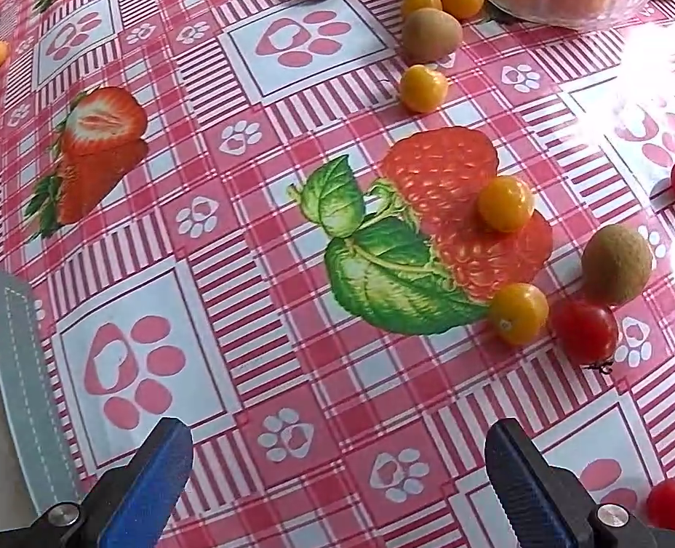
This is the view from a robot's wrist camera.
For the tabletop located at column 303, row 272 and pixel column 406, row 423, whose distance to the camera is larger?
The tabletop located at column 303, row 272.
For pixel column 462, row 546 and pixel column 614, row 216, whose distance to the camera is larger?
Pixel column 614, row 216.
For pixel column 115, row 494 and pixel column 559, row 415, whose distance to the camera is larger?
Pixel column 559, row 415.
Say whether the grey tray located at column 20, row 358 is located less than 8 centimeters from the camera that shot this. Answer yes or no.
No.
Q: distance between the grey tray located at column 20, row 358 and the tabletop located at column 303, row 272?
About 12.2 centimeters.
